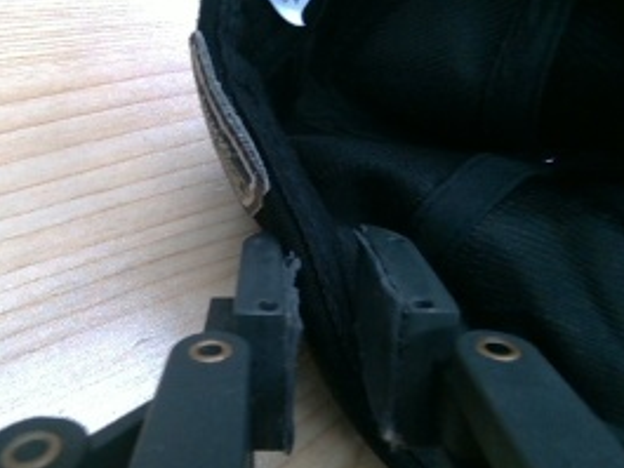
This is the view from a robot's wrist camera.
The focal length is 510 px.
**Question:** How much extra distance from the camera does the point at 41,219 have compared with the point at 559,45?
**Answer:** around 2.4 centimetres

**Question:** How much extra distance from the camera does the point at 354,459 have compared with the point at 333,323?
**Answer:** around 2.5 centimetres

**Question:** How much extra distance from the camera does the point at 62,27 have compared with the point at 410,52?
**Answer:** around 5.2 centimetres

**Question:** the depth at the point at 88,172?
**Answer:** around 13.8 centimetres

